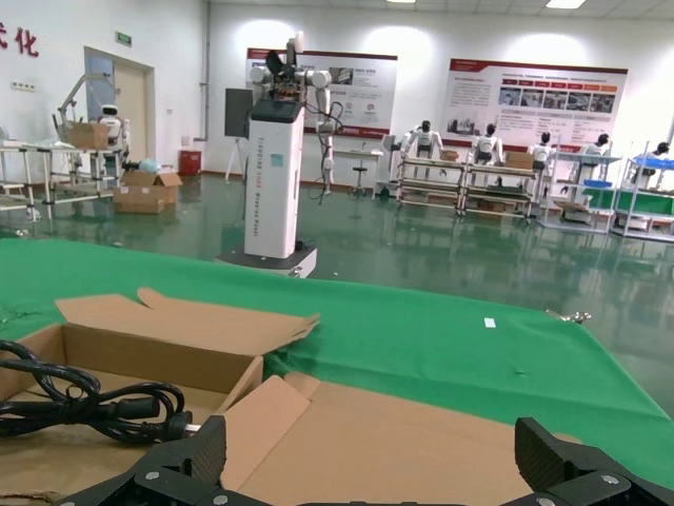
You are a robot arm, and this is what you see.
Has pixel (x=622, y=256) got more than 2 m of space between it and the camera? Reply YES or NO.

YES

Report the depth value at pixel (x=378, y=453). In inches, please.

14.7 in

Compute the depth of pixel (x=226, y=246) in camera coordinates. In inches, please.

150.4 in

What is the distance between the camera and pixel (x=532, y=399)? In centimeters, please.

49.1 cm

